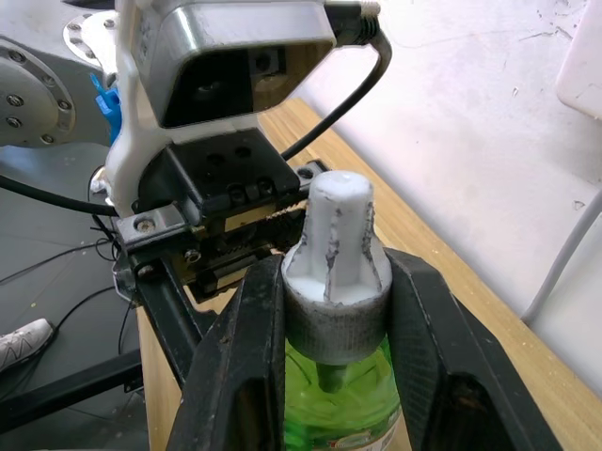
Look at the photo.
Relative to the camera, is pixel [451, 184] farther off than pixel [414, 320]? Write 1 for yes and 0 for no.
1
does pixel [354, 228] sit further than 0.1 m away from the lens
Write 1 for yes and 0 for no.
0
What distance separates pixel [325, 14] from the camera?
0.098 m
